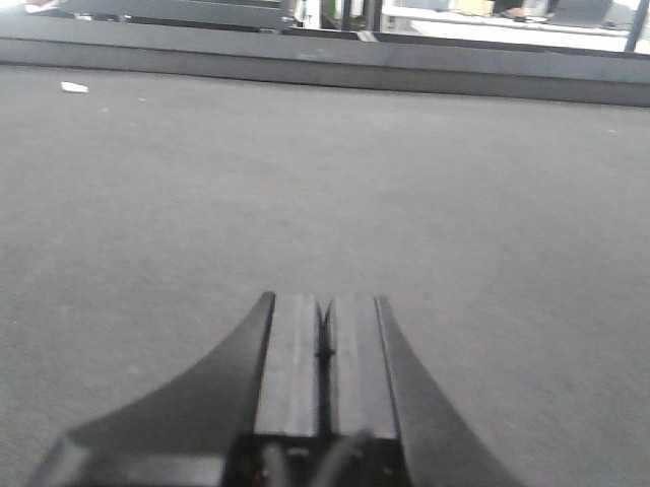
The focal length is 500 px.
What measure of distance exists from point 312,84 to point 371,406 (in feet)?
3.400

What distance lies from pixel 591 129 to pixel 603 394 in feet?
3.170

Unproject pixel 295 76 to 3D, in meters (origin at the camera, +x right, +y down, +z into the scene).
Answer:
(-0.045, -0.351, 1.212)

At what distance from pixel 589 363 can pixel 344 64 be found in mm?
1208

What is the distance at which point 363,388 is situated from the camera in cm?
8.4

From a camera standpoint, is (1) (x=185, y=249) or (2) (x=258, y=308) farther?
(1) (x=185, y=249)

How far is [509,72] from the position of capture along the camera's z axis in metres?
1.347

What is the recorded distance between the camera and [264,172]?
0.523 metres

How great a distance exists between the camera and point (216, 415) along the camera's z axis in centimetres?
6.9

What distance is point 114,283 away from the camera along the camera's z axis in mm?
320

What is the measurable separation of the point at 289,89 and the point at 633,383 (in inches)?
31.85

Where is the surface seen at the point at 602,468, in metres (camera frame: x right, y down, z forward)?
(0.117, 0.100, 0.203)

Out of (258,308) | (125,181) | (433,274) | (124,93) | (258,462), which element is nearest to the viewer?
(258,462)

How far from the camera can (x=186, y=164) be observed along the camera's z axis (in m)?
0.522

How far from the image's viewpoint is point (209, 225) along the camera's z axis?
40.5cm

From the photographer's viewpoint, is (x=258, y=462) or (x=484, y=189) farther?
(x=484, y=189)

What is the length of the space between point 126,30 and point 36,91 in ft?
2.380

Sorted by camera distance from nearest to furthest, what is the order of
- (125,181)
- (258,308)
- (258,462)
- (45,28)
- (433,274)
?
1. (258,462)
2. (258,308)
3. (433,274)
4. (125,181)
5. (45,28)

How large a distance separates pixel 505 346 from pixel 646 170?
65.6 centimetres

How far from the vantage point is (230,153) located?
1.853 ft

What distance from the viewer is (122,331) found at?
27.3 cm

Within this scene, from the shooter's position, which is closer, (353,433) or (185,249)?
(353,433)

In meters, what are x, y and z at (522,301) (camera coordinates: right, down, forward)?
(0.142, 0.054, 0.342)
